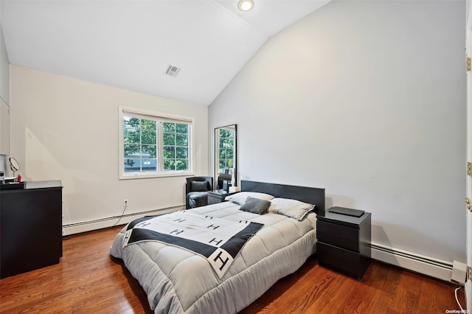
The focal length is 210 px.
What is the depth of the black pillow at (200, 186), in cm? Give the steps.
Edge pixels: (191, 186), (208, 186)
True size ≈ 36.1 cm
Size in pixels = 208 - 191 = 17 px
Distance from the camera = focal length · true size / size in pixels = 210 · 36.1 / 17 = 445.9 cm
